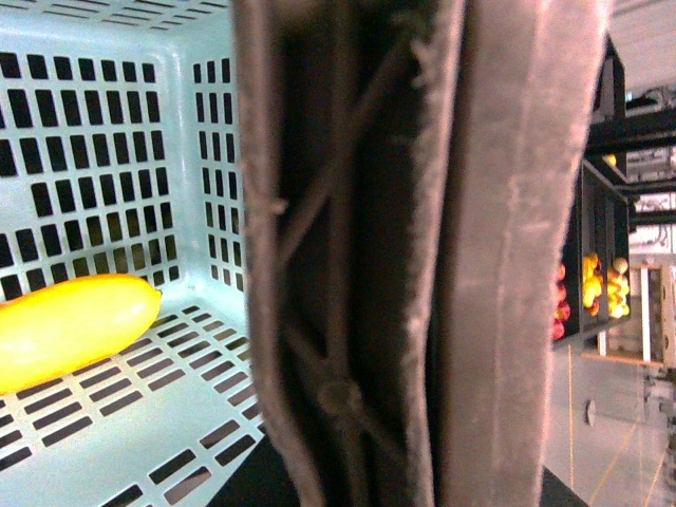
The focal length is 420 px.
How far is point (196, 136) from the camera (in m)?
0.313
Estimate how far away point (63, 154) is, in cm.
26.5
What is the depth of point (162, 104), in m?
0.301
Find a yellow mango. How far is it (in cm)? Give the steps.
Position in the image: (74, 329)
Opposite edges: (59, 284), (88, 365)
Size in pixels = sqrt((88 - 59)**2 + (365 - 284)**2) = 86 px
True size ~ 5.2 cm
Depth = focal length * true size / size in pixels = 420 * 5.2 / 86 = 25.4 cm
